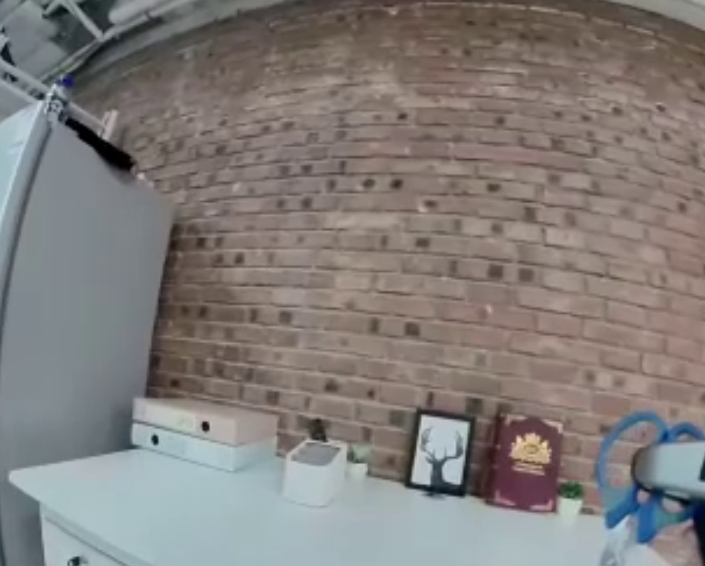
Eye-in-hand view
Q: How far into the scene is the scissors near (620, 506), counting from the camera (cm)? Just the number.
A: 14.8
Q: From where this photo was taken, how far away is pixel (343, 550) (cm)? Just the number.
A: 40.8
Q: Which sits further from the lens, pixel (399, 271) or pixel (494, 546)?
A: pixel (399, 271)
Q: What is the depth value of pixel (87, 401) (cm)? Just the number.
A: 77.6
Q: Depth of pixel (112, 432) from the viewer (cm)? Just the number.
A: 84.6
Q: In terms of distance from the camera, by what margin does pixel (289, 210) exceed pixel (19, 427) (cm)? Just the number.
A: 55.7
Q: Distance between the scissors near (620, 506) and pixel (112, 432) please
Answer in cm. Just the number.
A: 115.7
